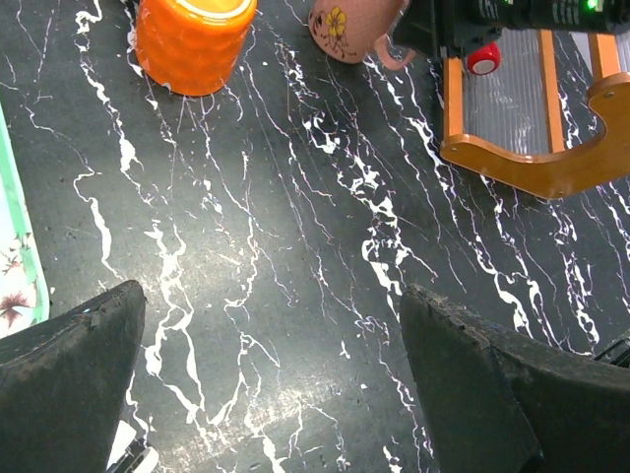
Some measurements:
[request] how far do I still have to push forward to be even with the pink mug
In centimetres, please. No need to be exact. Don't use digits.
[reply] thirty-five centimetres
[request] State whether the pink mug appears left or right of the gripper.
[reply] right
